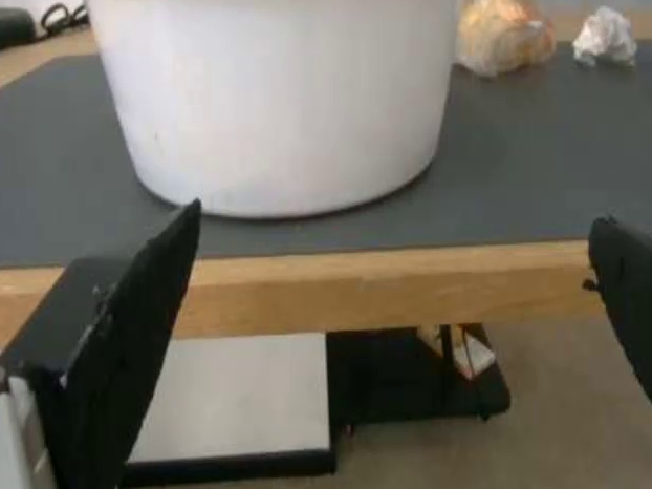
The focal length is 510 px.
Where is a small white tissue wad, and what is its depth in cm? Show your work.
Position in the image: (604, 39)
Edges: (578, 36), (632, 36)
Size in the image = 632 - 578 = 54 px
Physical size ≈ 4.9 cm
Distance = focal length × physical size / size in the image = 510 × 4.9 / 54 = 46.3 cm
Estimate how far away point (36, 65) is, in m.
0.55
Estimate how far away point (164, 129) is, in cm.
24.4
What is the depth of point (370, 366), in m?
1.33
